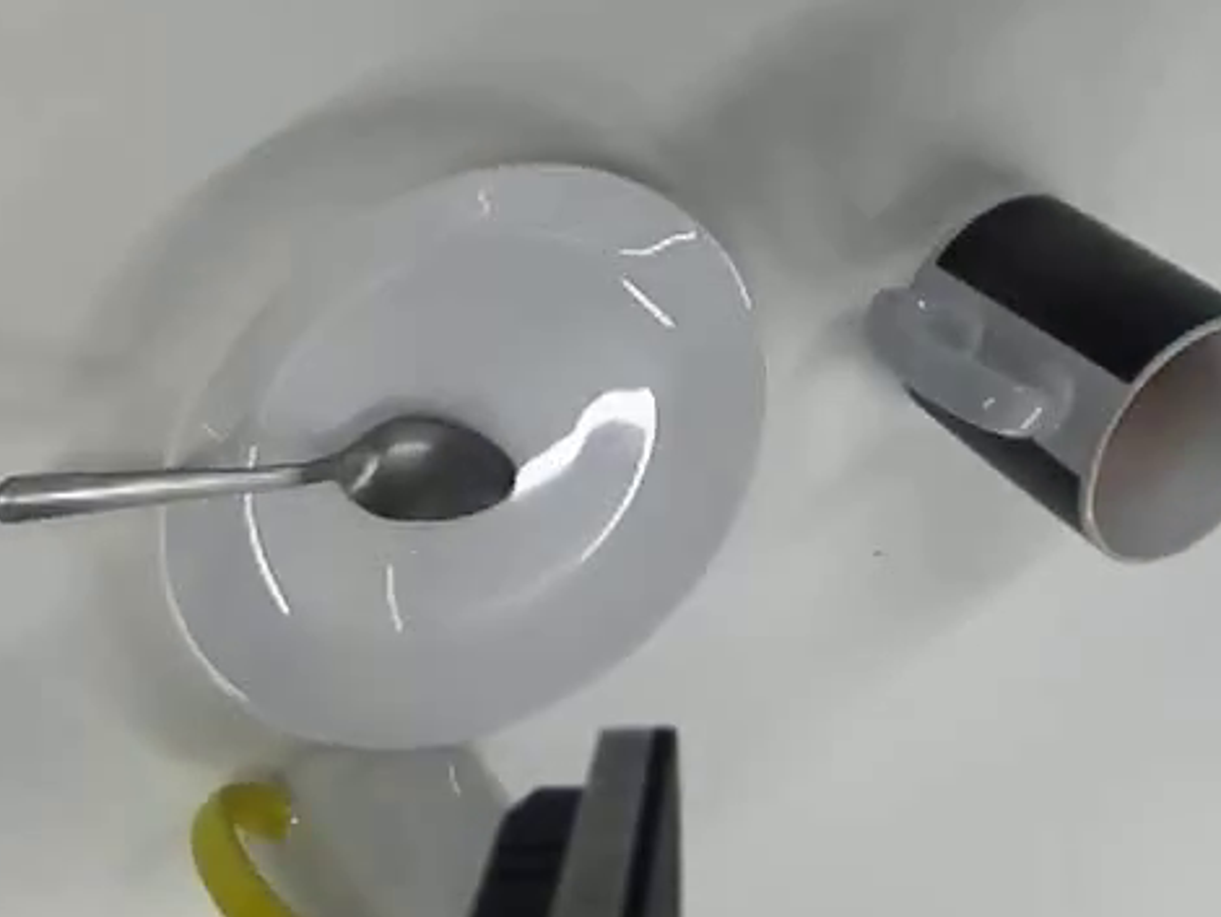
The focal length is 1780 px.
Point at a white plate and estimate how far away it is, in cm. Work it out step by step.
Position in the image: (526, 305)
Edges: (253, 713), (679, 209)
Apparent size = √((679 − 253)² + (713 − 209)²) = 660 px
Real size ≈ 18.8 cm
Distance = focal length × real size / apparent size = 1780 × 18.8 / 660 = 50.7 cm
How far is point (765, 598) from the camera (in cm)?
63.1
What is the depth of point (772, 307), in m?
0.560
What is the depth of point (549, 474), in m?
0.539
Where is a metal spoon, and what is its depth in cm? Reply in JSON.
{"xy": [422, 474], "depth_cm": 50.3}
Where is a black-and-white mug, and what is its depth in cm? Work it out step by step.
Position in the image: (1092, 362)
Edges: (1003, 473), (1163, 259)
Apparent size = √((1163 − 1003)² + (473 − 259)²) = 267 px
Real size ≈ 8.2 cm
Distance = focal length × real size / apparent size = 1780 × 8.2 / 267 = 54.7 cm
